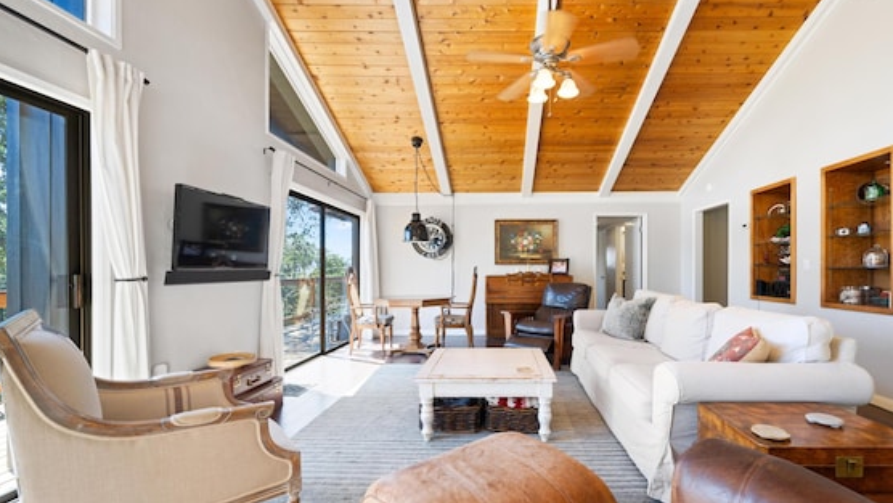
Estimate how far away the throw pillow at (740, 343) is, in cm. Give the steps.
Endpoints: (710, 357), (769, 356)
Physical size ~ 31.0 cm
Size in the image = sqrt((769 - 710)**2 + (357 - 356)**2) = 59 px
Focal length ~ 380 px
Distance = focal length * physical size / size in the image = 380 * 31.0 / 59 = 199.7 cm
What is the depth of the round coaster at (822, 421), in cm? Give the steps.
Endpoints: (804, 415), (844, 424)
Physical size ~ 15.7 cm
Size in the image = sqrt((844 - 804)**2 + (424 - 415)**2) = 41 px
Distance = focal length * physical size / size in the image = 380 * 15.7 / 41 = 145.5 cm
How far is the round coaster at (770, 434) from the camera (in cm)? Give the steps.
Endpoints: (749, 429), (790, 437)
Physical size ~ 14.9 cm
Size in the image = sqrt((790 - 749)**2 + (437 - 429)**2) = 42 px
Distance = focal length * physical size / size in the image = 380 * 14.9 / 42 = 134.8 cm
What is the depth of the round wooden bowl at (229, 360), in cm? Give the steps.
Endpoints: (207, 362), (256, 358)
Physical size ~ 34.7 cm
Size in the image = sqrt((256 - 207)**2 + (362 - 358)**2) = 49 px
Distance = focal length * physical size / size in the image = 380 * 34.7 / 49 = 269.1 cm
